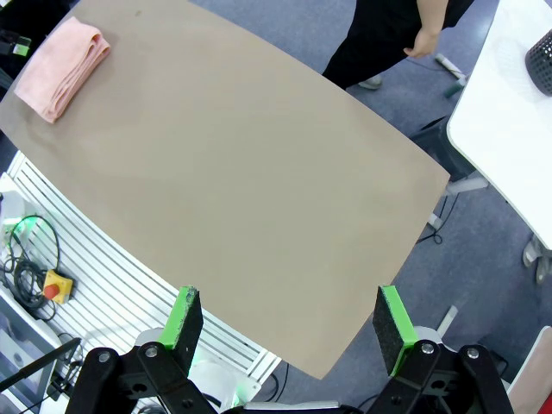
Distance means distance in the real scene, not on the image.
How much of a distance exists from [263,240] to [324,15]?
1.62 m

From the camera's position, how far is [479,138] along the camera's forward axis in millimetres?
733

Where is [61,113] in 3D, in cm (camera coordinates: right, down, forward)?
(-56.0, -25.7, 64.4)

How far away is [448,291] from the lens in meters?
1.62

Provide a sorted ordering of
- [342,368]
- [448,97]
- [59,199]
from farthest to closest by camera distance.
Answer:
[448,97]
[342,368]
[59,199]

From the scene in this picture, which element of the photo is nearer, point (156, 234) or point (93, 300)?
point (156, 234)

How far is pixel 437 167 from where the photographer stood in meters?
0.71

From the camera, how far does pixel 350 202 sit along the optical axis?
68.8 cm

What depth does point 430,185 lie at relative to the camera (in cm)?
70.7

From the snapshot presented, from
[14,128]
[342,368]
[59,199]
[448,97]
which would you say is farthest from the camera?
[448,97]

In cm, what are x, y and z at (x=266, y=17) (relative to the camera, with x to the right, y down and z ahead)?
(-6.8, -116.0, 160.9)

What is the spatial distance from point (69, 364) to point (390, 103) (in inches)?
77.86

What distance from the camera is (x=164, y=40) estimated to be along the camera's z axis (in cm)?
68.2

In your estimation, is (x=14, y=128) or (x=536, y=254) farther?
(x=536, y=254)

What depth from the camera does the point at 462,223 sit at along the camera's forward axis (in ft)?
5.41

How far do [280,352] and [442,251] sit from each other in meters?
1.36

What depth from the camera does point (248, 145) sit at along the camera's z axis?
0.68 metres

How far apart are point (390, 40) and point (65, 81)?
0.92 m

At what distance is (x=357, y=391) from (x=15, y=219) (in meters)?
1.83

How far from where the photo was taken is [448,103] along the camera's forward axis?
1728 millimetres

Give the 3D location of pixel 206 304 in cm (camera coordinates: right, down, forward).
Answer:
(-15.5, 20.1, 65.2)

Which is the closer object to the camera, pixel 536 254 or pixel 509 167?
pixel 509 167

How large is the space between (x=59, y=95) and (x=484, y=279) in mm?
2251
